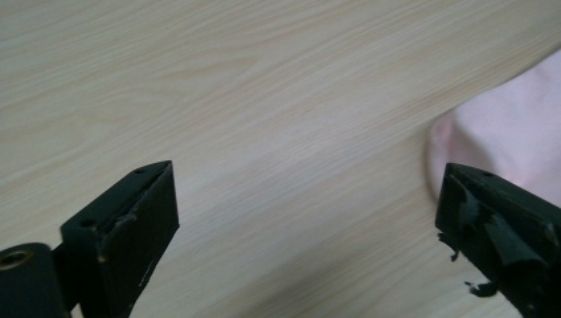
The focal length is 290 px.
What's the 3D distance the spot at [342, 227] to the spot at [364, 92] (cm)? Leave out the unit.
9.0
Out of the spot at [87, 93] and the spot at [180, 241], which is closer in?
spot at [180, 241]
What's the depth of the spot at [364, 92] in this frame (cm)? Leave out the unit.
18.5
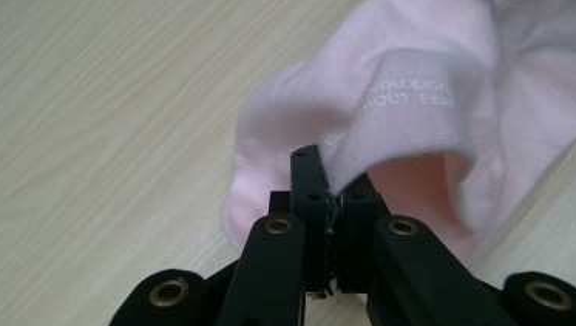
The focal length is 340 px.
What's the 3D distance the spot at [306, 312] to the spot at [561, 0] (cm)? Leave out the unit.
19.5
Out of the spot at [306, 312] and the spot at [172, 198], which is closer in?
spot at [306, 312]
What's the depth of the spot at [121, 3] in this frame (cm)? Leave out the unit.
25.0
